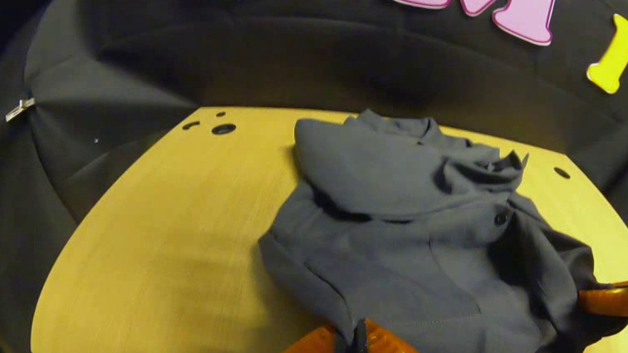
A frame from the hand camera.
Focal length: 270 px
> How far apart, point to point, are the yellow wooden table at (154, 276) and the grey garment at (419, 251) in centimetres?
31.0cm
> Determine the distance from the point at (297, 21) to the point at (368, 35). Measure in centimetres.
13.3cm
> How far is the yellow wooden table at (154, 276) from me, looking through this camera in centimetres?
25.1cm
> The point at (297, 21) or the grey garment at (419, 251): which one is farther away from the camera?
the point at (297, 21)
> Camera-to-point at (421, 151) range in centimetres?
40.4cm
